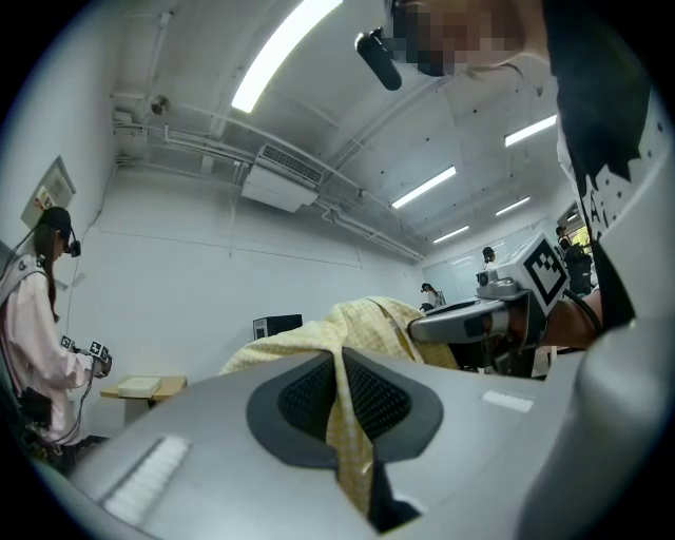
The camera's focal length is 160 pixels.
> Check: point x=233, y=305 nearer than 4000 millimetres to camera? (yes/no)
Yes
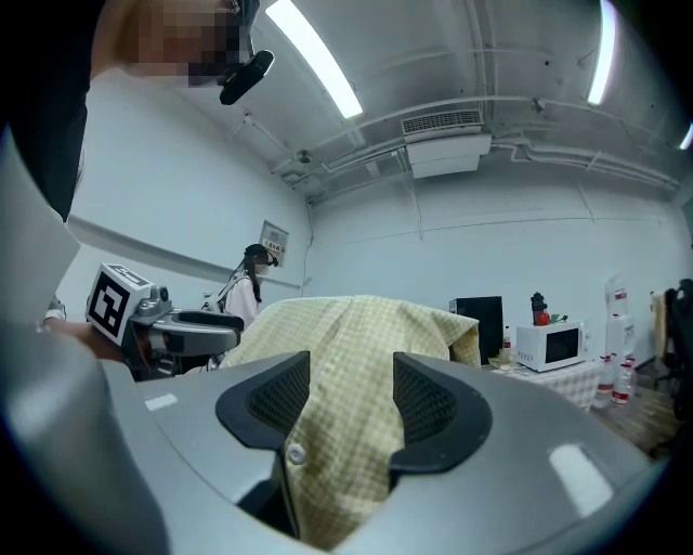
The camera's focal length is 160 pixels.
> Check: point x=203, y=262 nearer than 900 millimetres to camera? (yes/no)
No
